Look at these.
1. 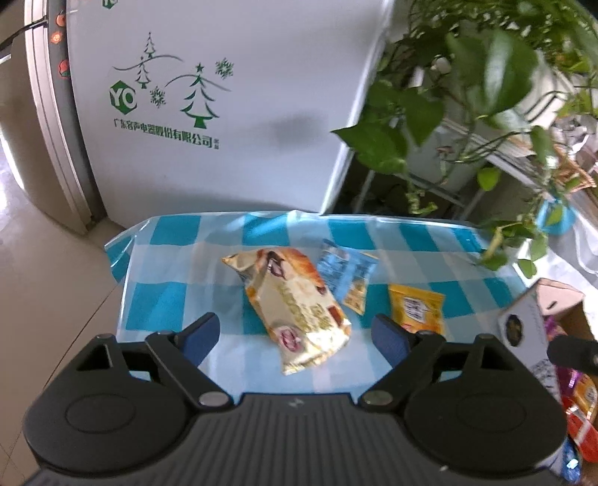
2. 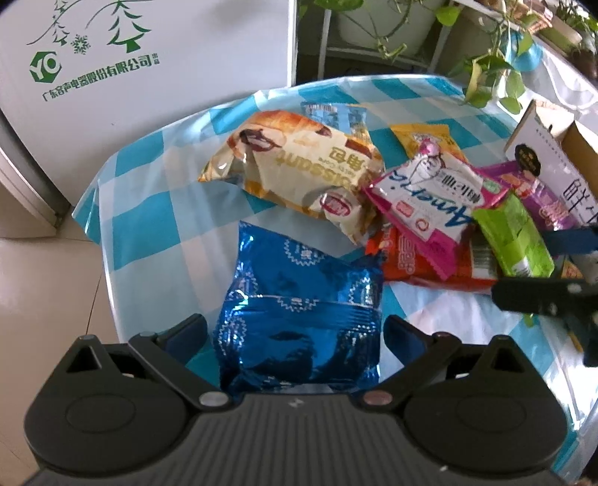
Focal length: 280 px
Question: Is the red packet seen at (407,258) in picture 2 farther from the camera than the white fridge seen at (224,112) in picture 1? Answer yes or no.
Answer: no

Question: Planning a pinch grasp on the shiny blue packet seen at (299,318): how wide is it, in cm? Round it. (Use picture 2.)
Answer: around 7 centimetres

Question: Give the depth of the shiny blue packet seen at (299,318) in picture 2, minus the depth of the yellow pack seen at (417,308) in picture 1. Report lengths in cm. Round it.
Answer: -16 centimetres

